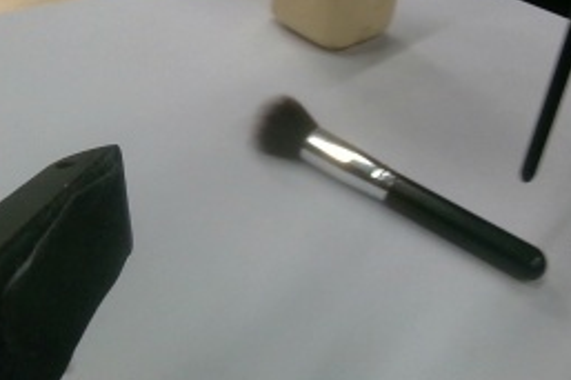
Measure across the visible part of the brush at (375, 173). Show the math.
Physical span ≈ 15.1 cm
Edges: (263, 117), (543, 257)
Span in the image = √((543 - 263)² + (257 - 117)²) = 313 px
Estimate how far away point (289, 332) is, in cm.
18.9
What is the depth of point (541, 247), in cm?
24.2
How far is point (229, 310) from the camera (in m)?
0.193
